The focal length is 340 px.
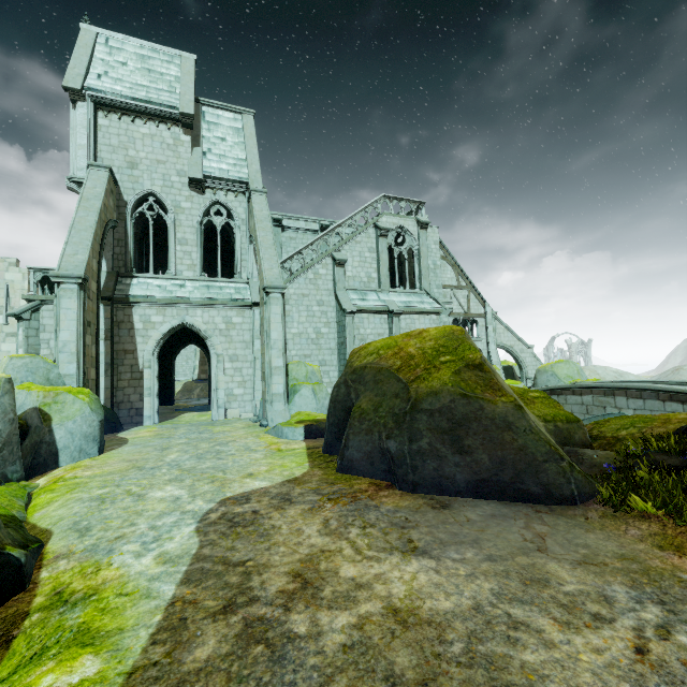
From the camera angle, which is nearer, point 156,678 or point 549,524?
point 156,678

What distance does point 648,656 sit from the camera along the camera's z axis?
259 centimetres

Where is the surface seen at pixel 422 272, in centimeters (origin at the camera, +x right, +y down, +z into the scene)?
(540, -489, 2353)

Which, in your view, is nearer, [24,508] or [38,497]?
[24,508]

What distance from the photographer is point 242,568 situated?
399 centimetres

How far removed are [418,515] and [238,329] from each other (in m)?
14.5

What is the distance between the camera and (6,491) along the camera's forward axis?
262 inches

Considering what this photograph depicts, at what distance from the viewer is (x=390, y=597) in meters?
3.39

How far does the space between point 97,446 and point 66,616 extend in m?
7.79

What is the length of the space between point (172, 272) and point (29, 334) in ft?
21.2

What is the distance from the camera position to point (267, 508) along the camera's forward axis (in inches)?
224

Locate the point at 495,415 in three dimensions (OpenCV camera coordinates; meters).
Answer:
(2.81, 1.34, 6.35)

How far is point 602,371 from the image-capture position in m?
52.7

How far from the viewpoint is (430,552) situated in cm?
417

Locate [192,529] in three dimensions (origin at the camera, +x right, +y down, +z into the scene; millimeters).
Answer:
(-2206, 2724, 5023)

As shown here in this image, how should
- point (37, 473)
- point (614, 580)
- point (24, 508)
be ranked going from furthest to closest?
1. point (37, 473)
2. point (24, 508)
3. point (614, 580)

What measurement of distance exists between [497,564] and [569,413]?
535 cm

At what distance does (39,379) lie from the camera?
424 inches

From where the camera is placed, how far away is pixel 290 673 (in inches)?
102

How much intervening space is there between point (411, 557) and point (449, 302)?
24879 millimetres

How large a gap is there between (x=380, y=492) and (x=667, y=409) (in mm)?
16610

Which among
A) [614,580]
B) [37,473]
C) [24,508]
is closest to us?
[614,580]

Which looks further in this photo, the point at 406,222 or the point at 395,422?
the point at 406,222
